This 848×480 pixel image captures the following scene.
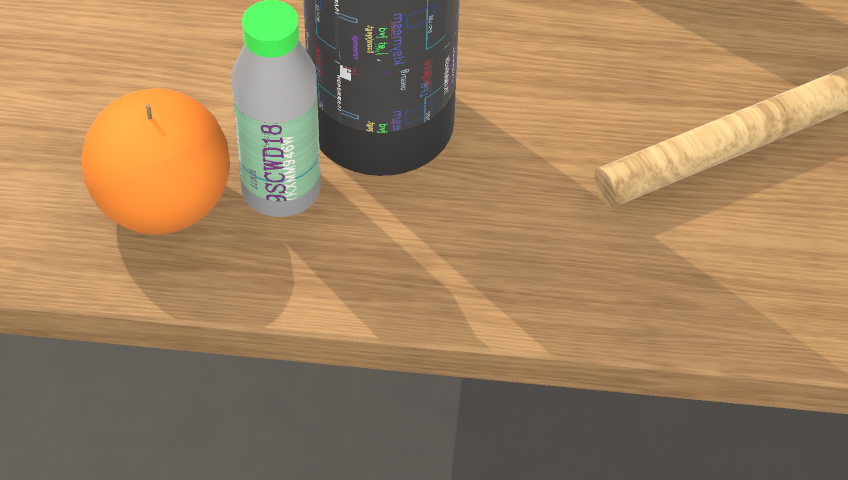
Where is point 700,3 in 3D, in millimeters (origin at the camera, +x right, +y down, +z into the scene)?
(176, -150, 1304)

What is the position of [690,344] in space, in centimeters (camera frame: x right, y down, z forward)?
(14.9, 5.8, 114.7)

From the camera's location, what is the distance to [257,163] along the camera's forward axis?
1161mm

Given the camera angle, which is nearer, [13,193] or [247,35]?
[247,35]

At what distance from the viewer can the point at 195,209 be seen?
1.152 metres

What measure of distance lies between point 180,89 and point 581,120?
245 mm

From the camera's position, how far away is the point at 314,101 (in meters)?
1.139

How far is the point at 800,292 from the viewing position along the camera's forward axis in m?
1.169

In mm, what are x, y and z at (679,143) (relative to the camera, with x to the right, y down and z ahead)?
(149, -56, 1201)

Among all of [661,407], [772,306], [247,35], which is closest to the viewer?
[247,35]

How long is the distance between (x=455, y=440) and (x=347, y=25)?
0.857 meters

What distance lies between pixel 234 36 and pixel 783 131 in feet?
1.126

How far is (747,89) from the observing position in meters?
1.261

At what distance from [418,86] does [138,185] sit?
16.7cm

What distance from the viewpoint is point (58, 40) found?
1.277 m

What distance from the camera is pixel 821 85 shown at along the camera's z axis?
1.230 meters

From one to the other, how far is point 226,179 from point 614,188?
0.731 ft

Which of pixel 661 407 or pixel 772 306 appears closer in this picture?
pixel 772 306

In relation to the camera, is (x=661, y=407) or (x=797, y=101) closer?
(x=797, y=101)

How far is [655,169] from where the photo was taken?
119.2 centimetres

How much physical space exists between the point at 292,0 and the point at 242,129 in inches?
7.07

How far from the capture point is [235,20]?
129.0 centimetres

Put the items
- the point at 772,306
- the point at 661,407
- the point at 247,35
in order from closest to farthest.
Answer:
1. the point at 247,35
2. the point at 772,306
3. the point at 661,407
